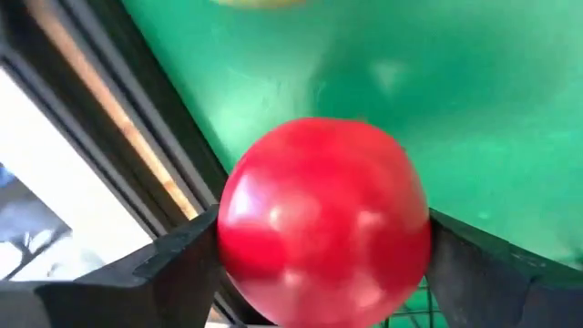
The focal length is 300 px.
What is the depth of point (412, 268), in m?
0.081
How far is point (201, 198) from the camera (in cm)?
18.1
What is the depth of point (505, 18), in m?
0.105
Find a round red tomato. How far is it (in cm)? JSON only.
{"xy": [324, 214], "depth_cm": 7.3}
